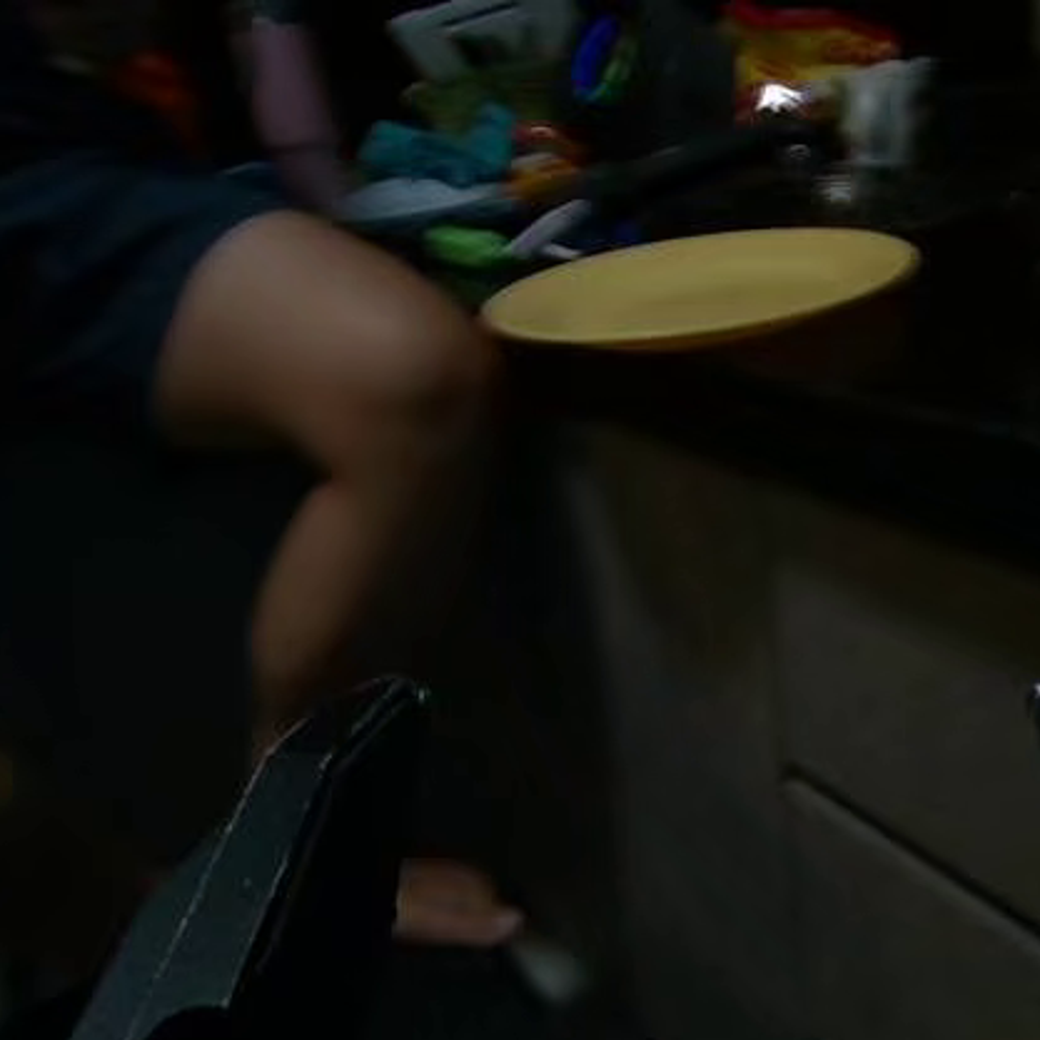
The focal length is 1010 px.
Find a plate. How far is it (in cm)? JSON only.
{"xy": [692, 293], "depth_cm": 56.5}
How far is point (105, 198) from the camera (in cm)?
61.3
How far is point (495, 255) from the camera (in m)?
0.700
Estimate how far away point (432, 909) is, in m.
0.718
